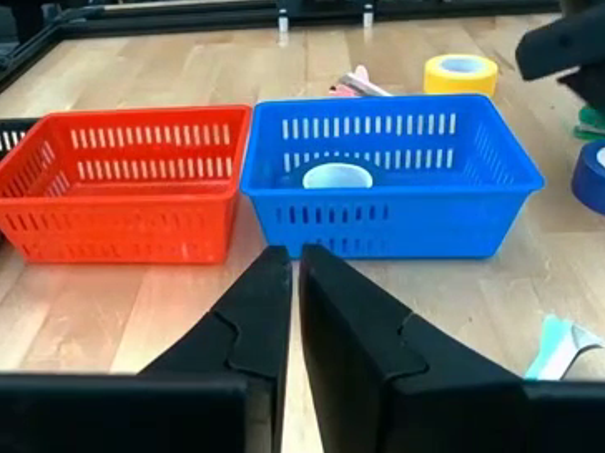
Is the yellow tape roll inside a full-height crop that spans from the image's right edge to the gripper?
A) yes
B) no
A) yes

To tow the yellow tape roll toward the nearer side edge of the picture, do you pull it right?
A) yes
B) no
A) yes

